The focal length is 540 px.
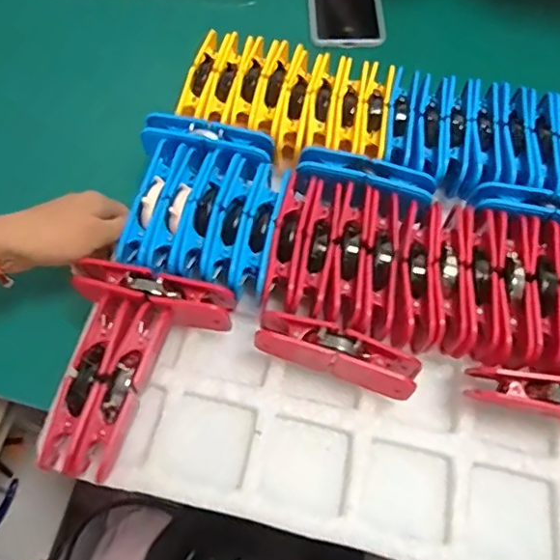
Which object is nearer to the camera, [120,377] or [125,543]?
[120,377]

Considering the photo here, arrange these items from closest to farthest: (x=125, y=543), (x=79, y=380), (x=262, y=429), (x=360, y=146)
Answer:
1. (x=79, y=380)
2. (x=262, y=429)
3. (x=360, y=146)
4. (x=125, y=543)

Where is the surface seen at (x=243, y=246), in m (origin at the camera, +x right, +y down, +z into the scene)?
(-0.026, -0.025, 0.392)

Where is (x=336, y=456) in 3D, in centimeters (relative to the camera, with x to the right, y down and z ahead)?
(3.9, 12.0, 39.2)

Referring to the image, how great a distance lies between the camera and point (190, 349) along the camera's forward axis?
0.418 m

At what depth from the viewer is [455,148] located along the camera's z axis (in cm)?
44.4

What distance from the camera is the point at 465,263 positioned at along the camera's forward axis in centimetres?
39.2

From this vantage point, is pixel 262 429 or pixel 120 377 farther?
pixel 262 429

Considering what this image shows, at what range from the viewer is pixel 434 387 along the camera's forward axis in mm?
416

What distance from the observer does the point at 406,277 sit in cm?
38.9

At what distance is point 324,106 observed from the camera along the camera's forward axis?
0.454 metres

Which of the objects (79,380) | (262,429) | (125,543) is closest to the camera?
(79,380)

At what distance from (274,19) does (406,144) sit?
0.284m

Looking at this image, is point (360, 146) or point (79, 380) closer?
point (79, 380)

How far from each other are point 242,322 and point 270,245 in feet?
0.222

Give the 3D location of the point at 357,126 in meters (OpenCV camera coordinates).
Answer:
(0.065, -0.130, 0.444)

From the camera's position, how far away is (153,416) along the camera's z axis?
0.394m

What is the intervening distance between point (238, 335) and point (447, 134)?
0.772 feet

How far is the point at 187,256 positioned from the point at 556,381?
0.263 metres

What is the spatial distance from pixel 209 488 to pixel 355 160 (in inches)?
10.39

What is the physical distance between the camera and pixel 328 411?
1.288 feet

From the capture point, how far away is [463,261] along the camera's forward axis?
1.290 feet

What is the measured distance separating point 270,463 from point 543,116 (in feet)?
1.169
